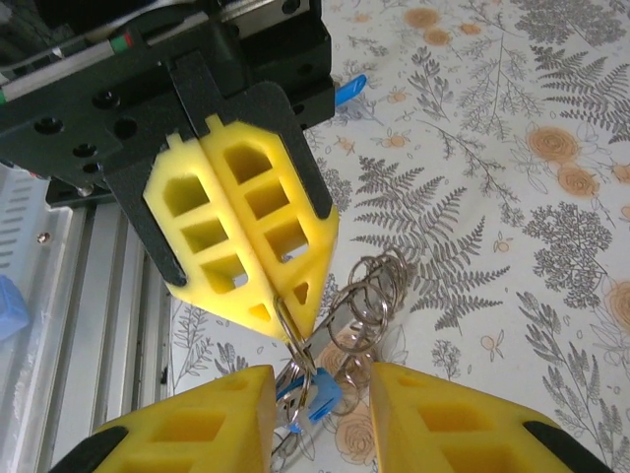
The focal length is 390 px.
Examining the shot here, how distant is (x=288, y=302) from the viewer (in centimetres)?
10.7

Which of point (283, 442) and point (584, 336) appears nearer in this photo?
point (283, 442)

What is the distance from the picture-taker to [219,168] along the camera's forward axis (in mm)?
102

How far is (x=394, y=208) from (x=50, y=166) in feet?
0.762

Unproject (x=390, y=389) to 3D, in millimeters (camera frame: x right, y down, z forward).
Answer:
(14, 30, 74)

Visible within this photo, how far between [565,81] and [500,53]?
68 millimetres

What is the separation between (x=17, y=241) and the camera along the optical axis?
306 mm

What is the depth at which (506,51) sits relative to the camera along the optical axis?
389mm

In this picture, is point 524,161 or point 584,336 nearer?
point 584,336

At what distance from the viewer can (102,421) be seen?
0.770 ft

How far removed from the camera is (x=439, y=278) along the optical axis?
266 mm

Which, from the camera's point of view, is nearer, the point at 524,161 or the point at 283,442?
the point at 283,442

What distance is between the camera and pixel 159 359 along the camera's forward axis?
256 mm

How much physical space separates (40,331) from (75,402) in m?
0.060

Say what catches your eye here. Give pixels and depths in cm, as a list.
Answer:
- table [512, 198]: 29.6 cm

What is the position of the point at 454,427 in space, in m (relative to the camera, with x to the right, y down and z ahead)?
(0.026, 0.036, 0.072)

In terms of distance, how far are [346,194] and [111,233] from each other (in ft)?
0.624

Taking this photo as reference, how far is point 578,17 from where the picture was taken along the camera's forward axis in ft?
1.348
